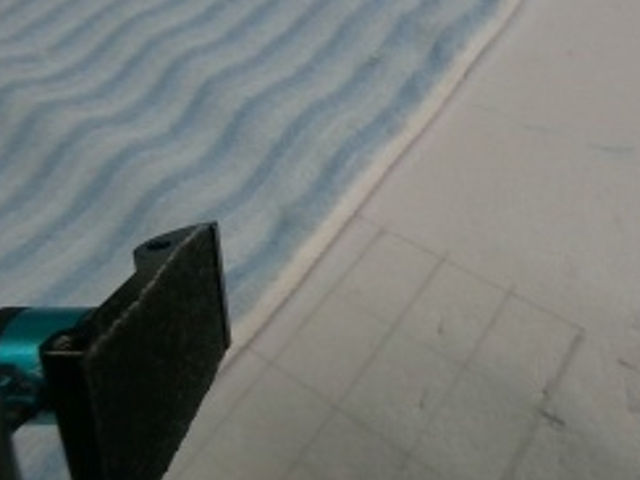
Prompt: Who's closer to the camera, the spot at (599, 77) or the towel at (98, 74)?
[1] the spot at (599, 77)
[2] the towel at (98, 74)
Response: [1]

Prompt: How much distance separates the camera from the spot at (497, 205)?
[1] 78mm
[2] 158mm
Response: [2]

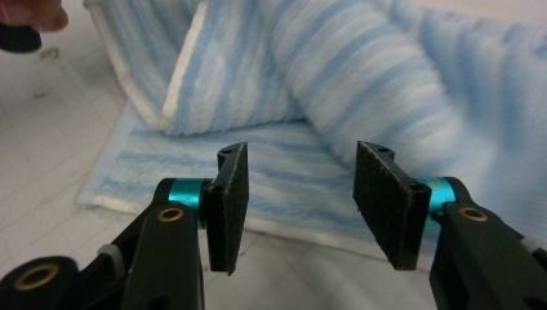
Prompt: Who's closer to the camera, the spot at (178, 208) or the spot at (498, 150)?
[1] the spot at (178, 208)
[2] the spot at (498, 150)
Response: [1]

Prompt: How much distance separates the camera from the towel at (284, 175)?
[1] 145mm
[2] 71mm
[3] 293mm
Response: [1]

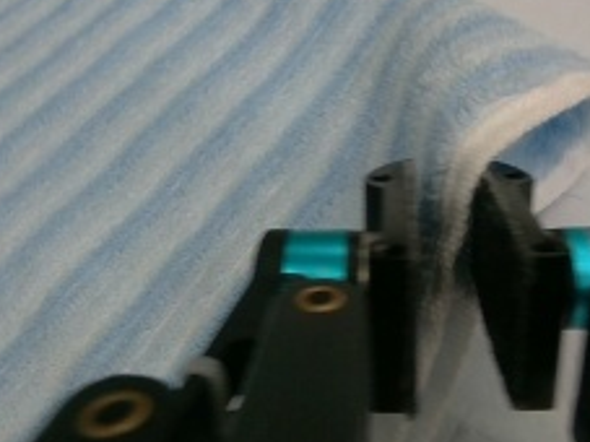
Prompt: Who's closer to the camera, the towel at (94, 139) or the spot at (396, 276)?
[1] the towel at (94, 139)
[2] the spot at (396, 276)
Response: [2]

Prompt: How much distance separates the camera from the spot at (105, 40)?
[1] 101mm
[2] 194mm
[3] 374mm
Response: [2]

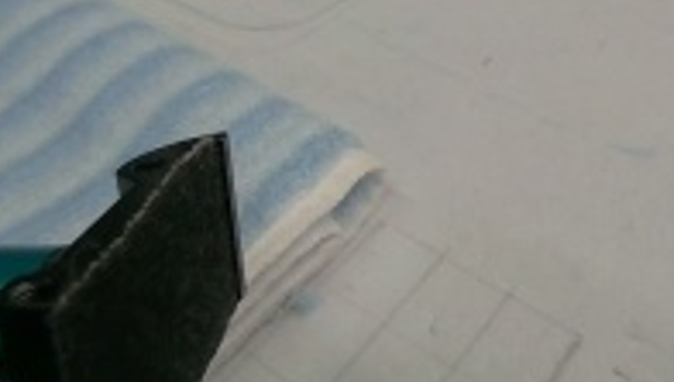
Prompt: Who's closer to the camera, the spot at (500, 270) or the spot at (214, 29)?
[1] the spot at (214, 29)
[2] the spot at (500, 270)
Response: [2]

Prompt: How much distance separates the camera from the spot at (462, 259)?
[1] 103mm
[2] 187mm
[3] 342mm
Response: [2]

